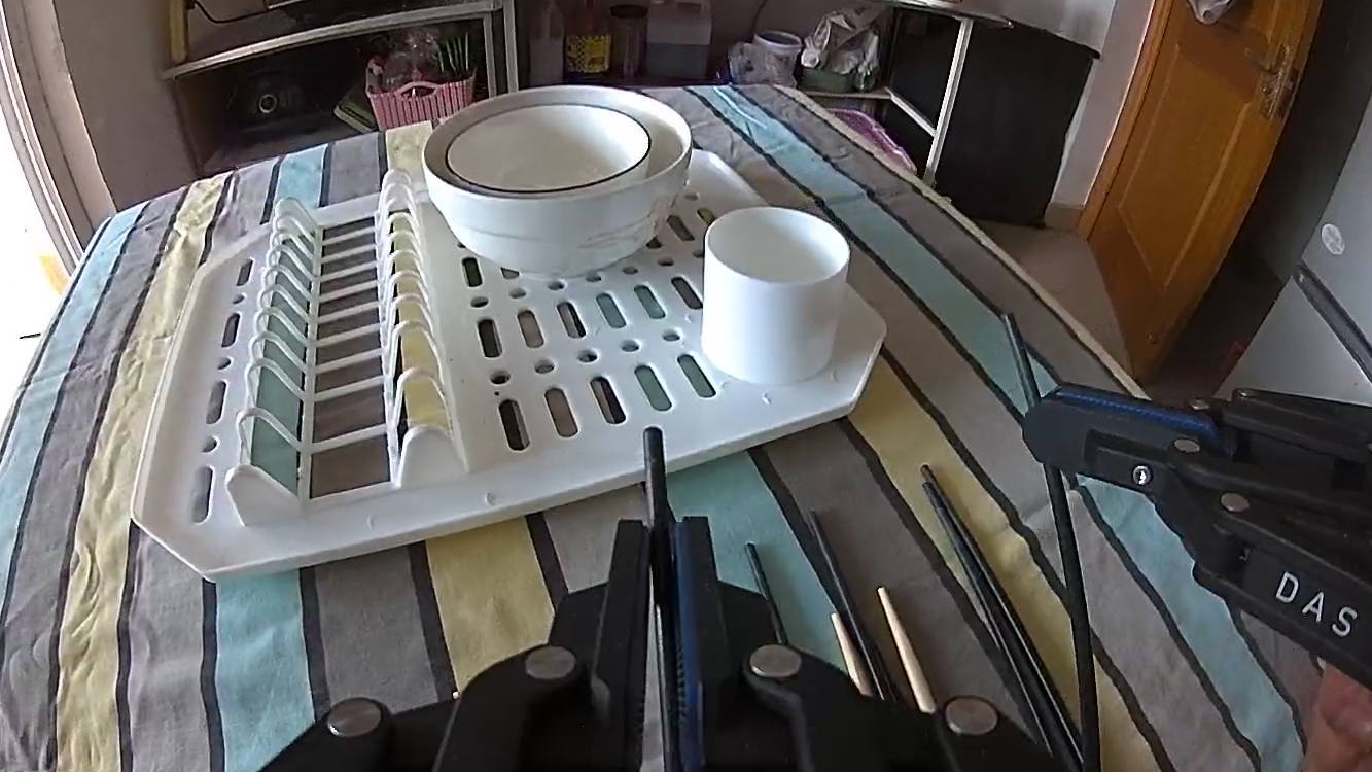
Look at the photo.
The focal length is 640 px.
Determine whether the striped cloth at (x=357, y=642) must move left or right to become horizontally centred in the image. Right.
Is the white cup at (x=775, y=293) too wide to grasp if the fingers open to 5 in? No.
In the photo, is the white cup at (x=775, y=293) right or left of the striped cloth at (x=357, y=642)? Right.
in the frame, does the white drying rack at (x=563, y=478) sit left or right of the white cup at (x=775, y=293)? Left.
